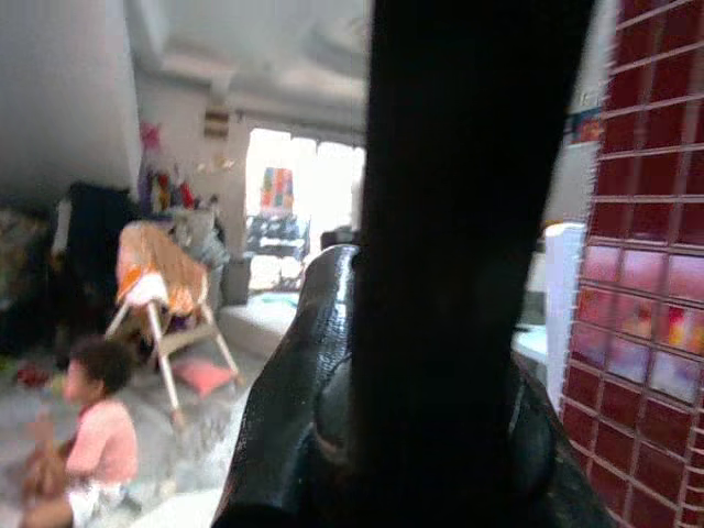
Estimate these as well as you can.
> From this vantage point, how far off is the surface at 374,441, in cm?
The camera is 6.1 cm from the surface at 374,441.
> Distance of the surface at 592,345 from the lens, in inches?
Close to 21.5 in.
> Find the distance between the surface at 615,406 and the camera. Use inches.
The surface at 615,406 sits about 20.0 in away.
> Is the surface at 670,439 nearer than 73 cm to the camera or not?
yes
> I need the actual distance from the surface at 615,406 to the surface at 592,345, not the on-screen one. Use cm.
Best guess: 7.2 cm.
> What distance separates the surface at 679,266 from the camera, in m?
Its depth is about 0.458 m.
